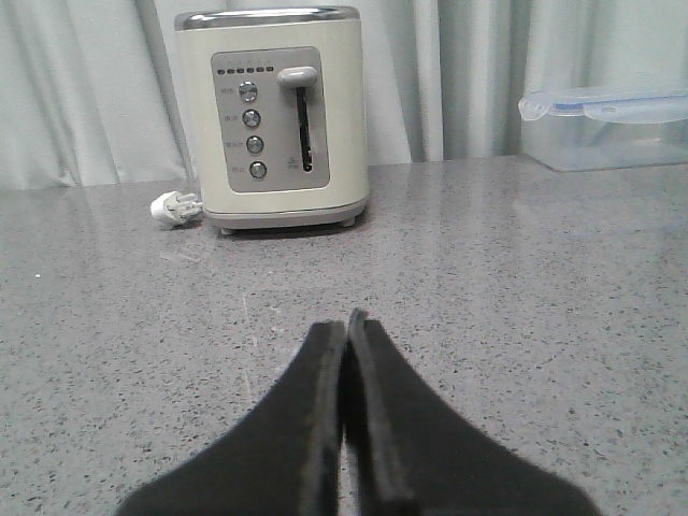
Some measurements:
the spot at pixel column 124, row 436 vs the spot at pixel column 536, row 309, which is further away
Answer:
spot at pixel column 536, row 309
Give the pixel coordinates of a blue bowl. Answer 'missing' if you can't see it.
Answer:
missing
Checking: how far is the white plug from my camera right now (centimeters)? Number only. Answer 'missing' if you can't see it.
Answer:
48
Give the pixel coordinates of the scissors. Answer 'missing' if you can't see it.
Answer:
missing
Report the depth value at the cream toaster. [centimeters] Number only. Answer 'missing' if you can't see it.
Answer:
41
